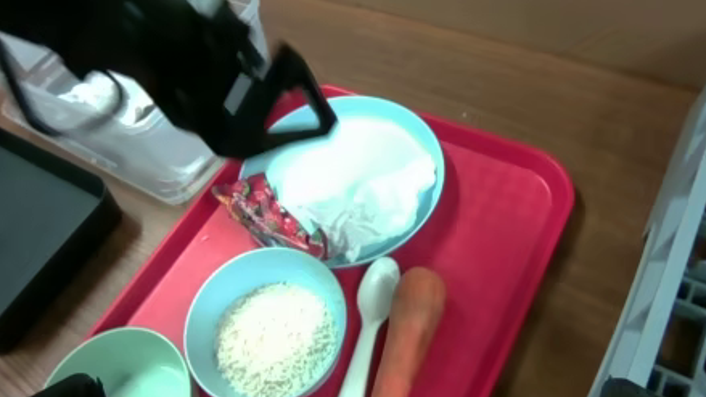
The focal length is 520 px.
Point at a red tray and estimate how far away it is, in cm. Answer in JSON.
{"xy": [488, 237], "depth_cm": 42.4}
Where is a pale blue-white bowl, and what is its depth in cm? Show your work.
Pixel: (262, 267)
Endpoints: (185, 328), (344, 328)
Apparent size = 344 - 185 = 159 px
Actual size ≈ 11.7 cm
Depth = focal length · actual size / apparent size = 520 · 11.7 / 159 = 38.3 cm
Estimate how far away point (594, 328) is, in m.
0.373
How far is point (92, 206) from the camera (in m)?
0.518
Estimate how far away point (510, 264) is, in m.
0.408
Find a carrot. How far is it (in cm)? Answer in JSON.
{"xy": [420, 298], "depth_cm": 36.7}
